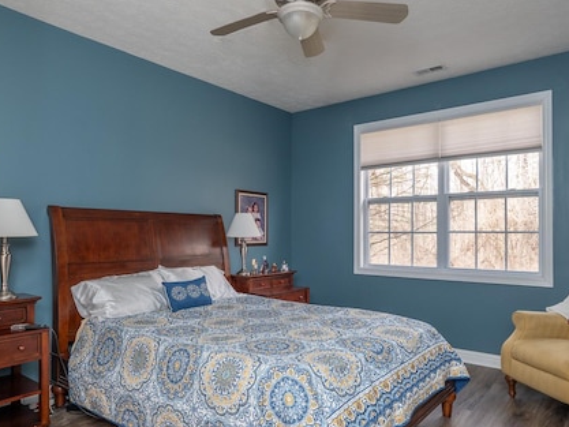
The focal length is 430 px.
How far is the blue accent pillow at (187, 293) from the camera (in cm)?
347.5
